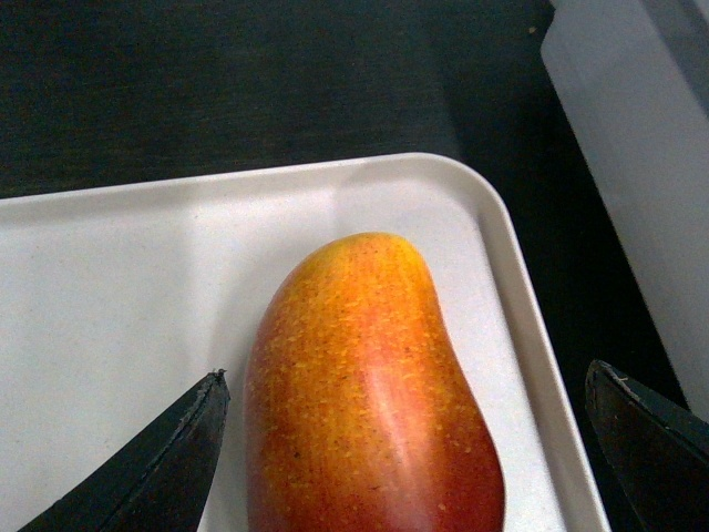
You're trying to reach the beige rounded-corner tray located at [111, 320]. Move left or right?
Left.

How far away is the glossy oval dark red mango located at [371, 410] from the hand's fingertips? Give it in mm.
10 millimetres.

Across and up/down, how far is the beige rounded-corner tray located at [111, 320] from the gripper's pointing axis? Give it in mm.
Left 102 millimetres, down 28 millimetres.

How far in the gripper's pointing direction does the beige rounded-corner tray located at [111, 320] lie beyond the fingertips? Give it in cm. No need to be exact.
6 centimetres.

